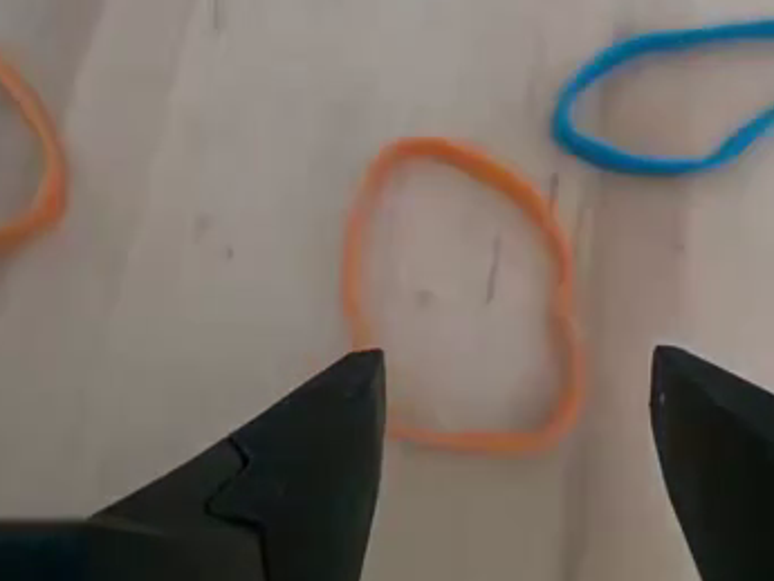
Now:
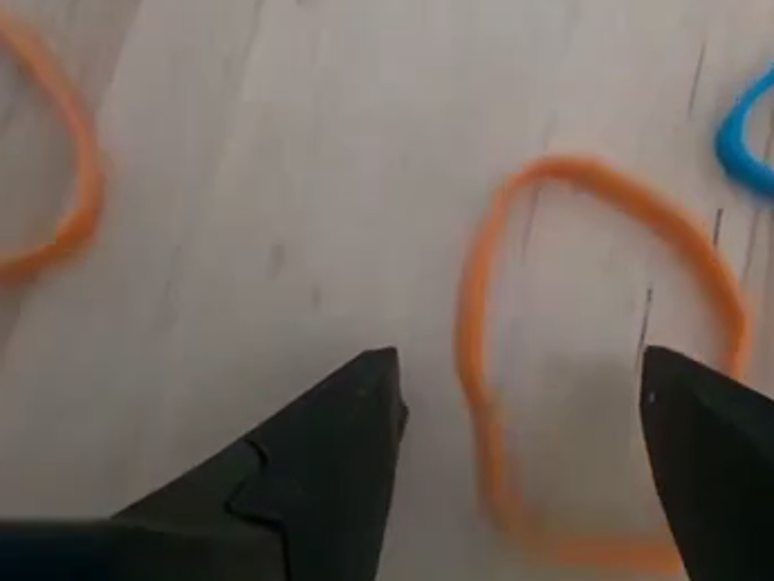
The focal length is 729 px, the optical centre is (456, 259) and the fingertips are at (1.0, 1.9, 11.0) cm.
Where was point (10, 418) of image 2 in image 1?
out of view
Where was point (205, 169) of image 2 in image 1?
[143, 163]
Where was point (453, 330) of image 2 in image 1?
[339, 278]
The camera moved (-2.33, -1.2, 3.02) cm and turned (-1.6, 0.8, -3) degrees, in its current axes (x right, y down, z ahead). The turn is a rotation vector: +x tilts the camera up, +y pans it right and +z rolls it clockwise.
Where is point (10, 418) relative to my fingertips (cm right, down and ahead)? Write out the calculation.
Match in image 1: out of view, so can't triangulate
Depth ~ 9.4 cm
Right of the camera = (x - centre x) * depth / focal length = (10 - 456) * 9.4 / 729 = -5.8 cm
Down from the camera = (y - centre y) * depth / focal length = (418 - 259) * 9.4 / 729 = 2.1 cm
From the fingertips = (right, down, depth) - fingertips = (-5.8, 2.1, 9.4) - (1.0, 1.9, 11.0) = (-6.8, 0.2, -1.6) cm
Between the fingers? no
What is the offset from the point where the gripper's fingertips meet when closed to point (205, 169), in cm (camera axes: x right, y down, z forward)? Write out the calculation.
Match in image 1: (143, 163)
Lens distortion: small
Without the rotation = (143, 163) rotated by (1.6, -0.8, 3) degrees = (136, 125)
Shift in x = 136 - 205 = -69 px
Pixels from centre = 136 - 456 = -320 px
Depth = (focal length * move right - pixels from centre * move ahead) / shift = (729 * (-2.33) - (-320) * 3.02) / (-69) = (-1698.57 - (-966.4)) / (-69) = -732.17 / (-69) = 10.6 cm
Right of the camera = (x - centre x) * depth / focal length = (205 - 456) * 10.6 / 729 = -3.6 cm
Down from the camera = (y - centre y) * depth / focal length = (169 - 259) * 10.6 / 729 = -1.3 cm
From the fingertips = (right, down, depth) - fingertips = (-3.6, -1.3, 10.6) - (1.0, 1.9, 11.0) = (-4.6, -3.2, -0.4) cm
Between the fingers? no
